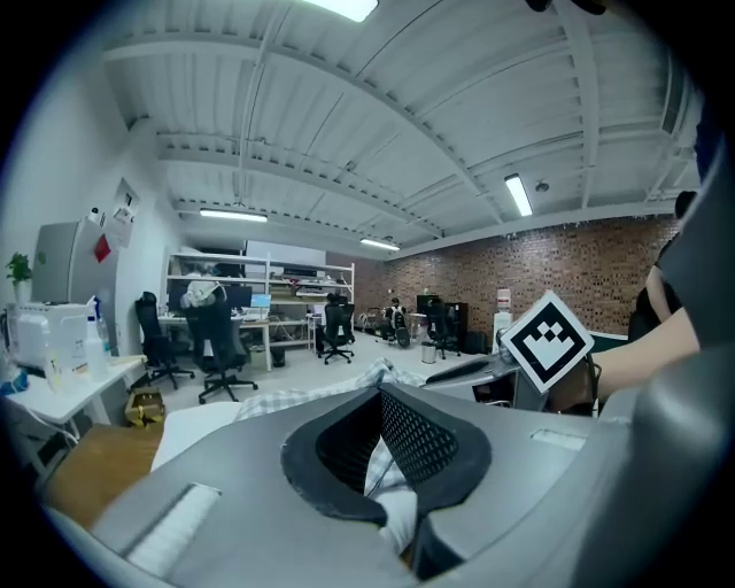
Input: closer one? the spot at (315,164) / the spot at (484,253)
Output: The spot at (315,164)
Input: Need to know how much deeper the spot at (412,178) is than the spot at (326,139). [m] No need to be exact.
Output: ~0.7 meters
Input: Seen from the camera, which is farther off, the spot at (490,276) or the spot at (373,232)?
Output: The spot at (373,232)
Input: How far off is the spot at (412,178) from the spot at (484,253) in m? No need to be exact.
Output: ~2.2 meters
